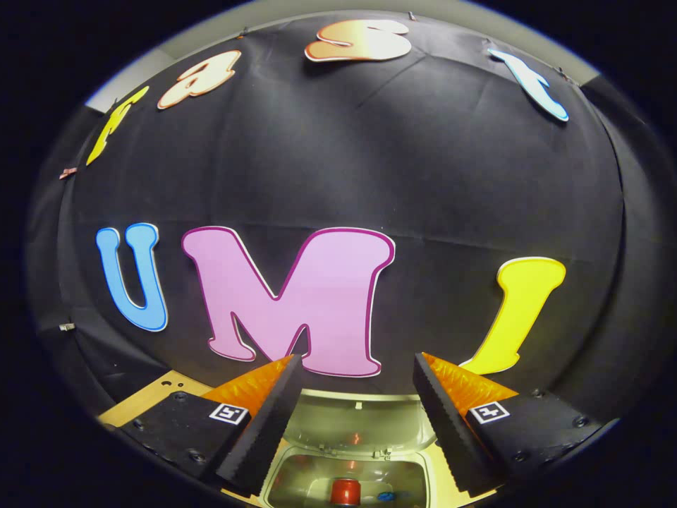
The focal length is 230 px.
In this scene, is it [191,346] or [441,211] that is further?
[191,346]

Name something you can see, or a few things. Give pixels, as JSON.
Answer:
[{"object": "raised lid", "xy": [357, 423]}, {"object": "bin", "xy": [301, 466]}, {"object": "can", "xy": [345, 492]}]

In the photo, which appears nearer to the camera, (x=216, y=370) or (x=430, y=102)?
(x=430, y=102)

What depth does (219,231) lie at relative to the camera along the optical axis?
1.030 feet

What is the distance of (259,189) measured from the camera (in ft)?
0.970

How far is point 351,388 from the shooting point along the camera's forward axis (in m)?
0.368

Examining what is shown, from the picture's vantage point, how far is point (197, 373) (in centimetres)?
46.2

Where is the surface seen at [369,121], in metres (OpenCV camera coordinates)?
(0.037, -0.205, 0.256)

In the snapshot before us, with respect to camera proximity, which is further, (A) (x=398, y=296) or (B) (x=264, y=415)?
(A) (x=398, y=296)

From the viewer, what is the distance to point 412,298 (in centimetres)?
30.2

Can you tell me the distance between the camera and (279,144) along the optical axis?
0.915 feet

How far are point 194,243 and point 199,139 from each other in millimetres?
205

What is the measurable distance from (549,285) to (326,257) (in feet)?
1.235

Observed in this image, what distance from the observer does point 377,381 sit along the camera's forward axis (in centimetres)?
35.4

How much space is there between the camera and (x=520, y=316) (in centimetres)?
28.0

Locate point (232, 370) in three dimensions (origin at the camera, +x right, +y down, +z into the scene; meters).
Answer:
(-0.248, 0.291, 0.409)

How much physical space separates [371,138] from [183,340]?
0.589 metres

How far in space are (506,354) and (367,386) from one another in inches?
11.19
